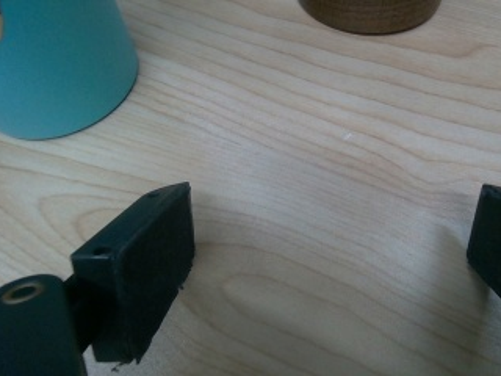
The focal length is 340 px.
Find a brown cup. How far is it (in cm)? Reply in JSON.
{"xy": [374, 18], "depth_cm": 13.6}
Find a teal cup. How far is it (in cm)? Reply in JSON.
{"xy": [52, 75], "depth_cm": 10.1}
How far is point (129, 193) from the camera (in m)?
0.11
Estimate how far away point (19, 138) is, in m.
0.12
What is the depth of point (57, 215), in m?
0.11
